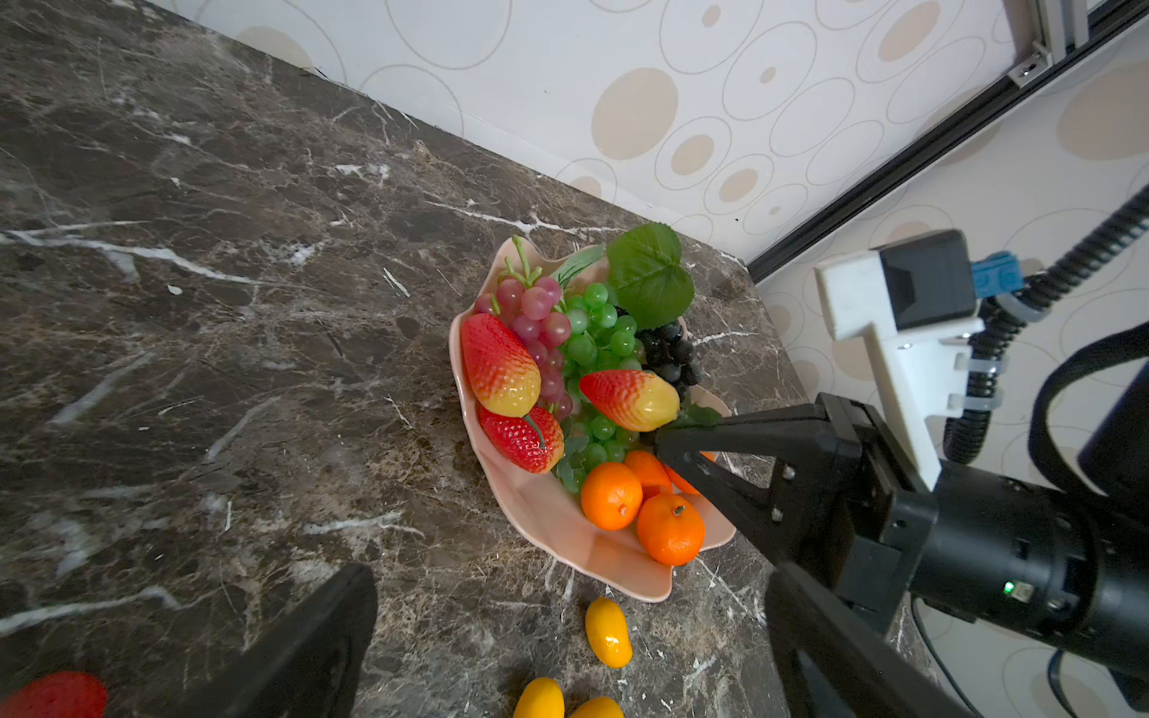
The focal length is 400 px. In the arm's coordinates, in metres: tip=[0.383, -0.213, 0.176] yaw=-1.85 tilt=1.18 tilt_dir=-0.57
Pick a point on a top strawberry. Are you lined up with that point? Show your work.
Top strawberry: pixel (626, 399)
Spot straight below the gripper: (381, 634)
Offset right in the image ≈ 0.073 m
Offset up in the image ≈ 0.095 m
Image right, in the arm's axes = (cos(yaw), sin(yaw)) = (cos(-1.85), sin(-1.85)) = (-0.276, -0.961)
Image up, in the arm's axes = (-sin(yaw), cos(yaw)) = (0.961, -0.276)
Move = offset right × image right + offset up × image up = 0.073 × (-0.276, -0.961) + 0.095 × (0.961, -0.276) = (0.071, -0.096) m
Target = tip + move = (0.383, -0.213) + (0.071, -0.096) = (0.454, -0.309) m
Length of the move = √(0.071² + (-0.096)²) = 0.119 m
Lined up (within 0.02 m)? 0.119 ≥ 0.02, so no
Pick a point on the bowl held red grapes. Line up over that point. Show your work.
Bowl held red grapes: pixel (534, 312)
Spot straight below the gripper: (381, 634)
Offset right in the image ≈ 0.025 m
Offset up in the image ≈ 0.142 m
Image right, in the arm's axes = (cos(yaw), sin(yaw)) = (cos(-1.85), sin(-1.85)) = (-0.276, -0.961)
Image up, in the arm's axes = (-sin(yaw), cos(yaw)) = (0.961, -0.276)
Move = offset right × image right + offset up × image up = 0.025 × (-0.276, -0.961) + 0.142 × (0.961, -0.276) = (0.130, -0.063) m
Target = tip + move = (0.383, -0.213) + (0.130, -0.063) = (0.513, -0.276) m
Length of the move = √(0.130² + (-0.063)²) = 0.144 m
Lined up before the move (within 0.02 m)? 0.144 ≥ 0.02, so no
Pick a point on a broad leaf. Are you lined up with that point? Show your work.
Broad leaf: pixel (650, 273)
Spot straight below the gripper: (381, 634)
Offset right in the image ≈ 0.119 m
Offset up in the image ≈ 0.218 m
Image right, in the arm's axes = (cos(yaw), sin(yaw)) = (cos(-1.85), sin(-1.85)) = (-0.276, -0.961)
Image up, in the arm's axes = (-sin(yaw), cos(yaw)) = (0.961, -0.276)
Move = offset right × image right + offset up × image up = 0.119 × (-0.276, -0.961) + 0.218 × (0.961, -0.276) = (0.177, -0.175) m
Target = tip + move = (0.383, -0.213) + (0.177, -0.175) = (0.560, -0.388) m
Length of the move = √(0.177² + (-0.175)²) = 0.249 m
Lined up (within 0.02 m)? 0.249 ≥ 0.02, so no
